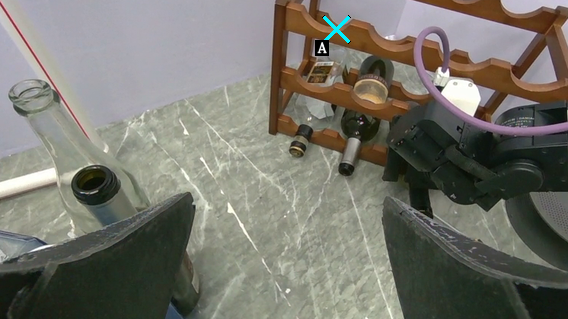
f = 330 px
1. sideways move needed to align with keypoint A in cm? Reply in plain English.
The TCP must translate sideways to align with keypoint A, by 5.3 cm to the right.
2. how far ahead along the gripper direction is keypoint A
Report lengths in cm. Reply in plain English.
Ignoring sideways offset, keypoint A is ahead of the fingertips along the gripper's axis by 35.8 cm.
